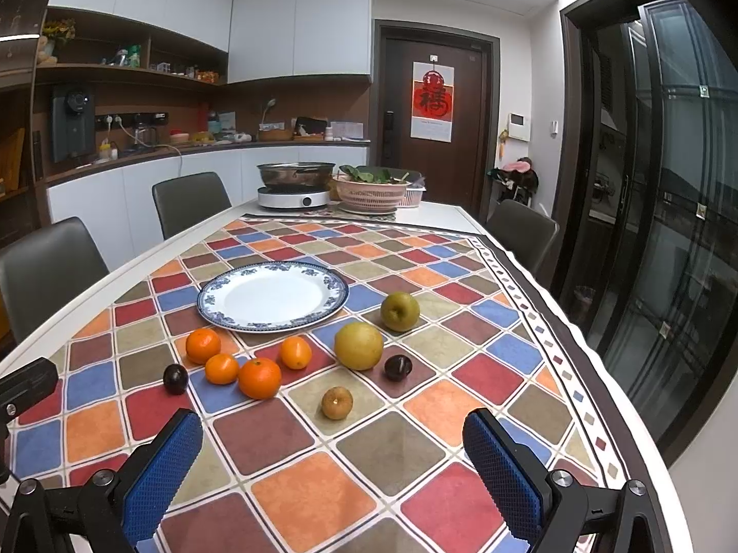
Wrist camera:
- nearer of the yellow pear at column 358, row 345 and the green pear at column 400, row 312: The yellow pear
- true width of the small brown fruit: 0.028 meters
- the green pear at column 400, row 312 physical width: 0.049 meters
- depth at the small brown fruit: 0.259 meters
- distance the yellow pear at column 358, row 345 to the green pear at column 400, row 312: 0.092 meters
